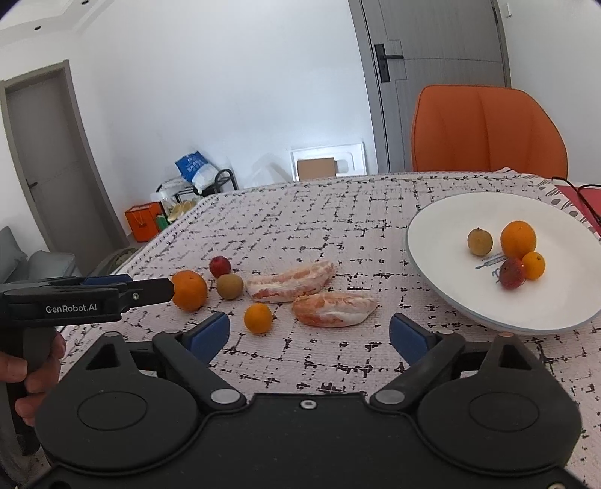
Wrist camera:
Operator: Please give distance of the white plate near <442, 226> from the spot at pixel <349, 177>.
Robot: The segment joining the white plate near <442, 226> and the spot at pixel <349, 177> has a length of 26.0 centimetres.
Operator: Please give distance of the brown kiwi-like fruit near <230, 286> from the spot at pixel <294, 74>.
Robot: The segment joining the brown kiwi-like fruit near <230, 286> and the spot at pixel <294, 74> has a length of 160.5 centimetres.
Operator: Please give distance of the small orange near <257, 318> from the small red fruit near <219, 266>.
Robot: The segment joining the small orange near <257, 318> and the small red fruit near <219, 266> has a length of 9.5 centimetres.
